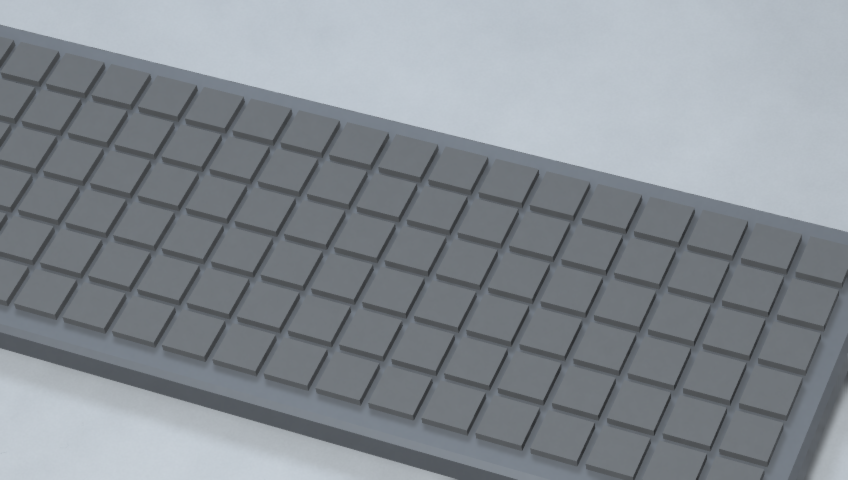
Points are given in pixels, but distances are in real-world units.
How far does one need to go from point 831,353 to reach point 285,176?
0.203 meters

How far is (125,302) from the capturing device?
981 mm

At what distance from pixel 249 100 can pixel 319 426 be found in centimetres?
14.7

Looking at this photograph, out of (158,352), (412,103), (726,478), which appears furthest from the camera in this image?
(412,103)

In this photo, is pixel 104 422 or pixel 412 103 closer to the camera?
pixel 104 422

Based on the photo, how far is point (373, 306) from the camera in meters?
0.966

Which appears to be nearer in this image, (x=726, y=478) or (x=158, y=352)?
(x=726, y=478)

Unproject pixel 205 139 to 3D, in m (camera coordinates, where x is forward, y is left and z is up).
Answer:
(1.022, 0.077, 0.036)

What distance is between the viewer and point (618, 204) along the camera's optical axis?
0.981 m

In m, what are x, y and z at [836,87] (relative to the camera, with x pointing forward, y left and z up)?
(1.028, -0.147, 0.054)

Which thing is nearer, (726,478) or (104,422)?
(726,478)

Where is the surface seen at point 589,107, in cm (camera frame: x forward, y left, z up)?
(103.4, -5.9, 4.8)

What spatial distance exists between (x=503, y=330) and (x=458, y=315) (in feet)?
0.055

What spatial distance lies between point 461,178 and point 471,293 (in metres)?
0.051

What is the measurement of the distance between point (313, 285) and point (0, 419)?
11.5 centimetres

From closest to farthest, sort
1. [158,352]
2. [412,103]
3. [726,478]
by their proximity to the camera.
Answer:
[726,478] → [158,352] → [412,103]

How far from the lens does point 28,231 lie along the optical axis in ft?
3.290

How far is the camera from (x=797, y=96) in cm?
102.7

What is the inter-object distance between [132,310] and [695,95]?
0.715 ft

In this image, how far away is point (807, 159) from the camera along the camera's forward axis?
1.008m

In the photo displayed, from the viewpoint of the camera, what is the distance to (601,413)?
929 millimetres

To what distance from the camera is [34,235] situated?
100.1cm

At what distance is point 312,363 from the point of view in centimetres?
95.2
